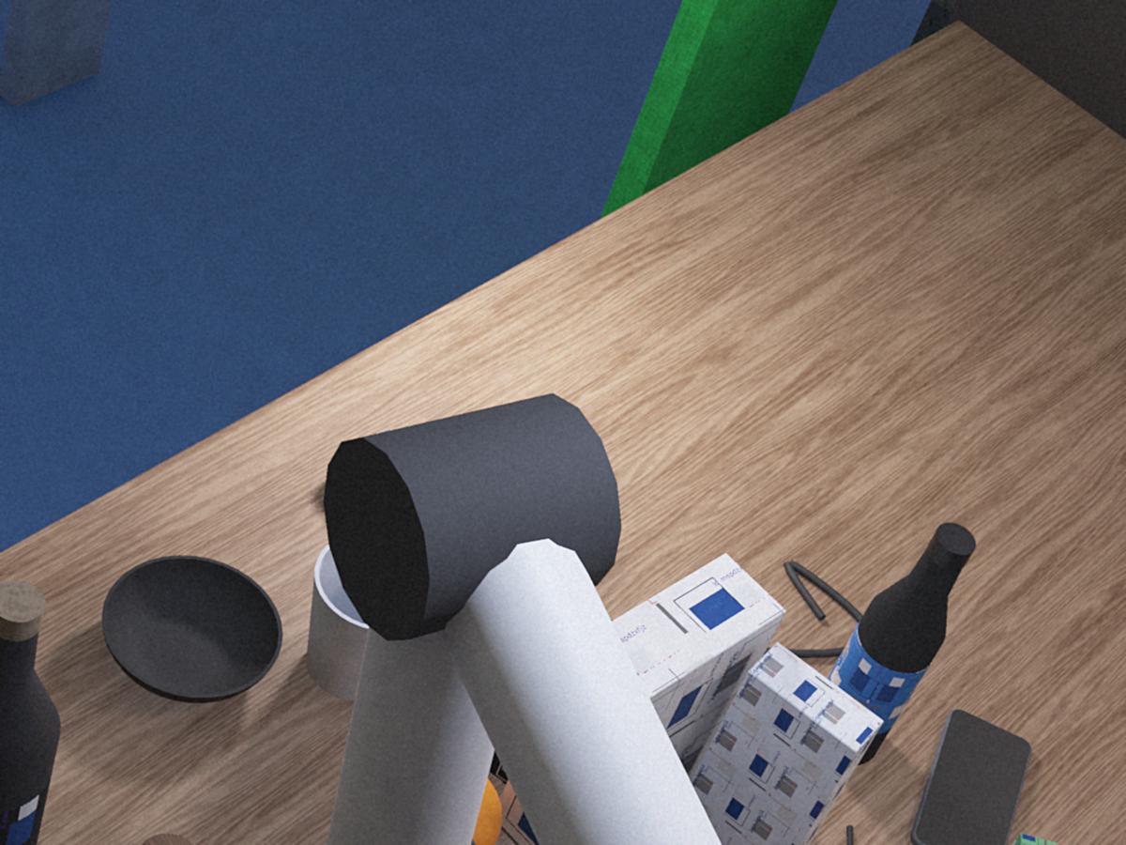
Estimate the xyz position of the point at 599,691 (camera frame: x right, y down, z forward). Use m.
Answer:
(0.018, 0.131, 1.173)

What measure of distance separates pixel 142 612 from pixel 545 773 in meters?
0.640

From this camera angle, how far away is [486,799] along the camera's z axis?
64.15 inches

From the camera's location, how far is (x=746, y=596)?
1.647m

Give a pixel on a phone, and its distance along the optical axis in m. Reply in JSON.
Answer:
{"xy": [972, 784], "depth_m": 1.839}

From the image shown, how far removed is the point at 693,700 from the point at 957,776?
0.305 metres

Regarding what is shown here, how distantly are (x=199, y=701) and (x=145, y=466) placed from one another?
1.423 m

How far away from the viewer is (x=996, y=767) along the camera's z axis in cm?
185.8

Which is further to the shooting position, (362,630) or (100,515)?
(100,515)

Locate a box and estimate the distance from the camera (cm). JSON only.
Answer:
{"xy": [782, 754], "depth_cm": 164.3}

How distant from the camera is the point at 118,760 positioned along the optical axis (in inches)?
65.00

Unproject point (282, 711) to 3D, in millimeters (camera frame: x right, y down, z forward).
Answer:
(-200, 206, 1718)

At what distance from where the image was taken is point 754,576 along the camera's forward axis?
1.941 m

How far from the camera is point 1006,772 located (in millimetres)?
1857

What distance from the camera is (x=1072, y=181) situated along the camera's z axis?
8.055 ft

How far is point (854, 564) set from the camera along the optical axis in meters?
1.981

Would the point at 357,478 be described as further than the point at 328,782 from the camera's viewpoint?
No

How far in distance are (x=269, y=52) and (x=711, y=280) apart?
5.576 feet

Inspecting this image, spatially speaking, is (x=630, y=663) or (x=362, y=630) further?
(x=362, y=630)
